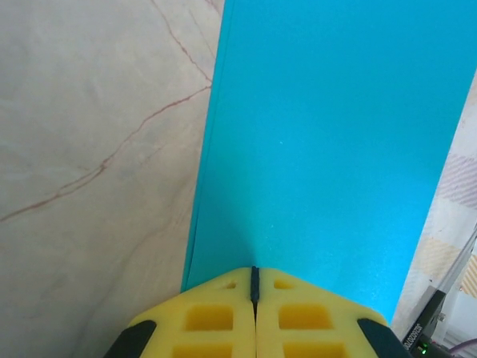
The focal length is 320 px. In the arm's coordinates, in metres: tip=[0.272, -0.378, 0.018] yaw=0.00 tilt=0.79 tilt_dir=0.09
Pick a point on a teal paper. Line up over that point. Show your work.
Teal paper: at (344, 70)
Spot straight below the gripper: (247, 281)
Offset right in the image ≈ 0.030 m
Offset up in the image ≈ 0.060 m
Image right, in the arm's axes = (cos(yaw), sin(yaw)) = (cos(0.00), sin(0.00)) = (1.000, 0.000)
Image up, in the arm's axes = (-sin(yaw), cos(yaw)) = (0.000, 1.000)
Move = offset right × image right + offset up × image up = 0.030 × (1.000, 0.000) + 0.060 × (0.000, 1.000) = (0.030, 0.060) m
Goal = tip + move = (0.272, -0.378) + (0.030, 0.060) = (0.302, -0.318) m
Distance to move = √(0.030² + 0.060²) = 0.067 m
Lined up before the move (within 0.02 m)? 0.067 ≥ 0.02, so no
